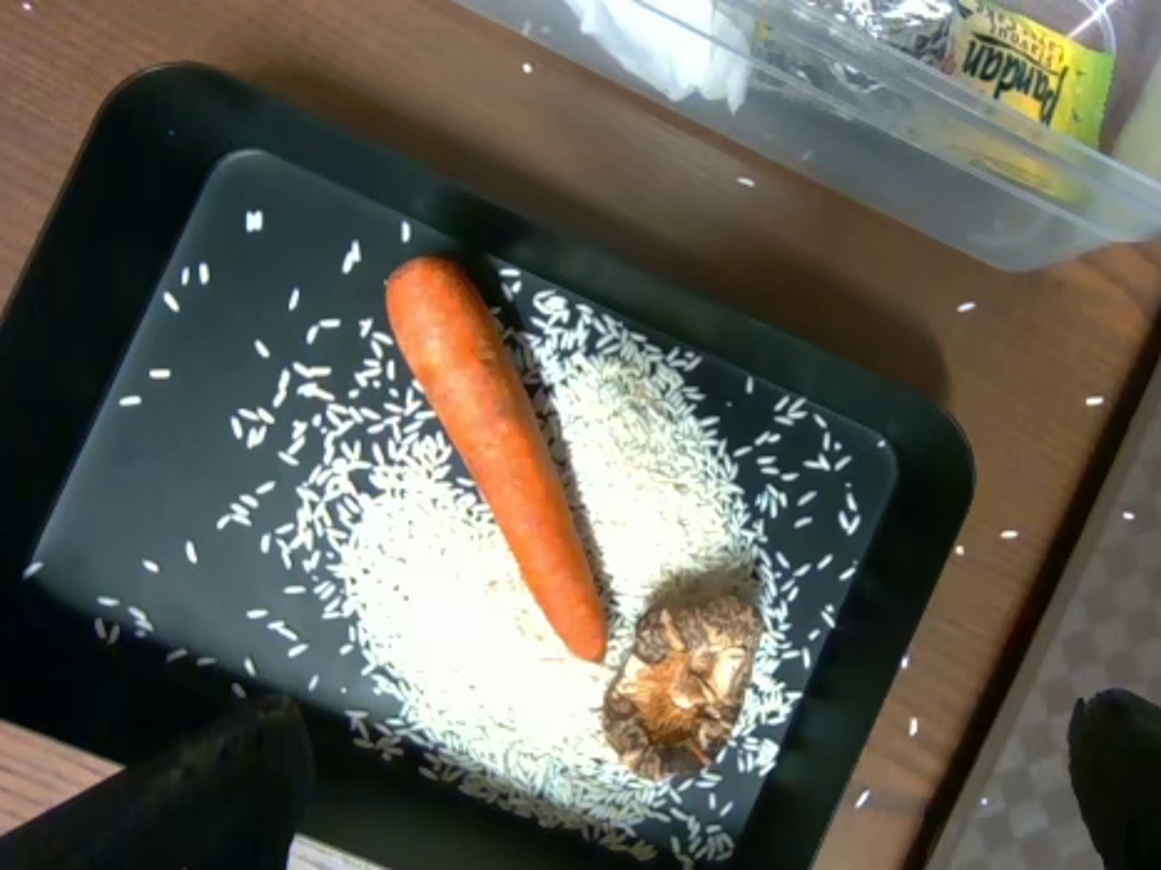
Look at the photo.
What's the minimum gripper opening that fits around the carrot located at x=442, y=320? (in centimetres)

2 centimetres

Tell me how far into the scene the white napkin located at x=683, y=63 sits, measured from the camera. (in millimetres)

The white napkin located at x=683, y=63 sits about 245 millimetres away.

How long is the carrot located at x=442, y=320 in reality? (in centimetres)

It measures roughly 13 centimetres.

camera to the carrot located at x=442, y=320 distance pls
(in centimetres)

The carrot located at x=442, y=320 sits about 24 centimetres away.

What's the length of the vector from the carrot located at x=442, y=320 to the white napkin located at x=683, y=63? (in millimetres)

Straight line: 106 millimetres.

